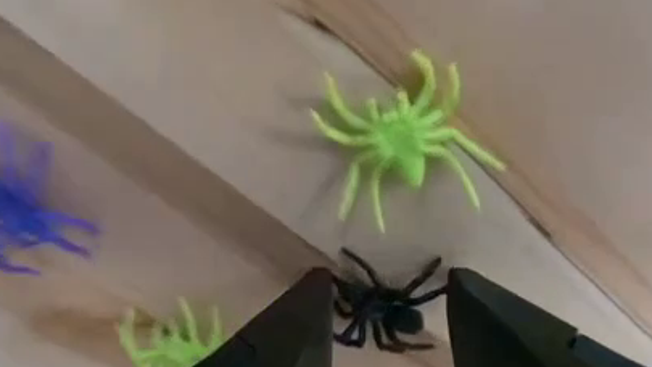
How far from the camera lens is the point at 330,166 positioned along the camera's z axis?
9.7 cm

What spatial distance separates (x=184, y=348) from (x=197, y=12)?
0.274ft

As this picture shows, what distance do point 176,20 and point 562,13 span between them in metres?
0.060

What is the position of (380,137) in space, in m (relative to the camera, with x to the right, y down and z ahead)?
(0.010, -0.008, 0.092)

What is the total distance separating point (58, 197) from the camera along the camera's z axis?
10.6 cm

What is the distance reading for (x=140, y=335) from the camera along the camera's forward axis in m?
0.129

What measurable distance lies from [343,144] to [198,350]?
69mm

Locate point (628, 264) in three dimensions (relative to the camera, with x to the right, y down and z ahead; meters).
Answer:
(0.063, 0.017, 0.105)

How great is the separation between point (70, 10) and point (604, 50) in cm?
8.5

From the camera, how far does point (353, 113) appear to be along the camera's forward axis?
0.091 meters

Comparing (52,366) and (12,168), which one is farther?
(52,366)

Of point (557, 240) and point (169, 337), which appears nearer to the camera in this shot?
point (557, 240)

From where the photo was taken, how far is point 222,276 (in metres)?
0.115

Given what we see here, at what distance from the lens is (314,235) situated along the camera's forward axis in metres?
0.107

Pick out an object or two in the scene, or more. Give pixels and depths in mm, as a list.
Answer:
- yellow-green spider (398, 136): 92 mm
- purple spider (0, 203): 108 mm
- black spider (383, 305): 115 mm

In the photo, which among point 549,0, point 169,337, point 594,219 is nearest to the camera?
point 549,0

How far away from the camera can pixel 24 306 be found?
126 millimetres

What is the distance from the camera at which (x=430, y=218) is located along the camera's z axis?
102mm
